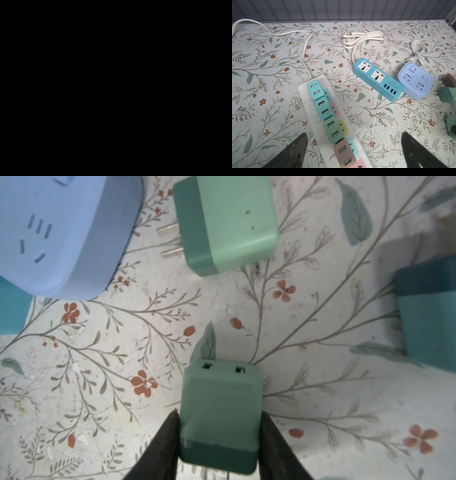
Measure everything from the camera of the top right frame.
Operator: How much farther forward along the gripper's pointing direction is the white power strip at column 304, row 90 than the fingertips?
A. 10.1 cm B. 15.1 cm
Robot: B.
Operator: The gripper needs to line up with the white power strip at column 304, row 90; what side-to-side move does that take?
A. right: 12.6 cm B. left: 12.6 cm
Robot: B.
